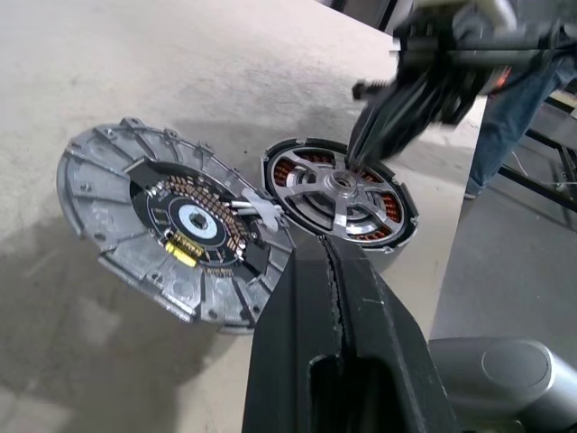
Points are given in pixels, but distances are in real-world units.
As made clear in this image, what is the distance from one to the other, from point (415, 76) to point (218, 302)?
0.160 metres

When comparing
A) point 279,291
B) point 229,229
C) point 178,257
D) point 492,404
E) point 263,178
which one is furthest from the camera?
point 492,404

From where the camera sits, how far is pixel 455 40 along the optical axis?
18.2cm

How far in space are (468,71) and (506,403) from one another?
11.16 inches

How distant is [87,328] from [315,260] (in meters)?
0.109

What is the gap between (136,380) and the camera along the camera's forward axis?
13.0 cm

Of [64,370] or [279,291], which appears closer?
[279,291]

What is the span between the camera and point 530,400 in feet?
0.957

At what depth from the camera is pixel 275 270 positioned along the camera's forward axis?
14.4 cm

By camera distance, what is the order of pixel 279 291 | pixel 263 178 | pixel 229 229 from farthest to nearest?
pixel 263 178 > pixel 229 229 > pixel 279 291

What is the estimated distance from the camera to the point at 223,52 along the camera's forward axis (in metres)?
0.377

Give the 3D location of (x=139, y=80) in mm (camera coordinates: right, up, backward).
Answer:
(-122, 111, -287)

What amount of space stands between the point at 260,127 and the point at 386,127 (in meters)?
0.130

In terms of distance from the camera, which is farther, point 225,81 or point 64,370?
point 225,81

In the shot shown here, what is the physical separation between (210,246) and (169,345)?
0.045 m

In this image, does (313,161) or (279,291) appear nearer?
(279,291)

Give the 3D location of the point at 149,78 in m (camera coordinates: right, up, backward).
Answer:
(-0.116, 0.115, -0.295)

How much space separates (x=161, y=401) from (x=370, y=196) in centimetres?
15.1

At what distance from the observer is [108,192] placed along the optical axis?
0.115 m

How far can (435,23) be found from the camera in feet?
0.605

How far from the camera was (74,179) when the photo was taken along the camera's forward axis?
11.2 cm

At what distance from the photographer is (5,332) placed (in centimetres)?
12.9

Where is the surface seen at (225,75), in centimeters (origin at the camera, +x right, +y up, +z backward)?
(-6.0, 13.6, -34.0)
